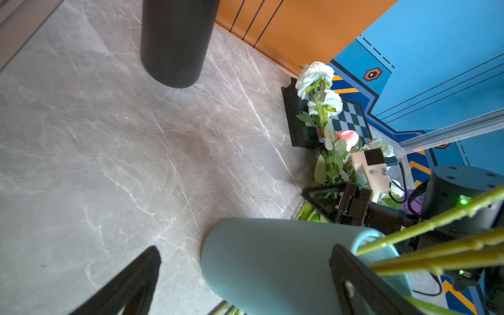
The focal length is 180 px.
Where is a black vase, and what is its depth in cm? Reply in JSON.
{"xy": [177, 22], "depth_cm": 21.9}
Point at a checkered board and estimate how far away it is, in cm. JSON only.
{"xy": [350, 120], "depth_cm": 52.2}
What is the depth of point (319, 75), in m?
0.370
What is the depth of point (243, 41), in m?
0.480
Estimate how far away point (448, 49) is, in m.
0.440
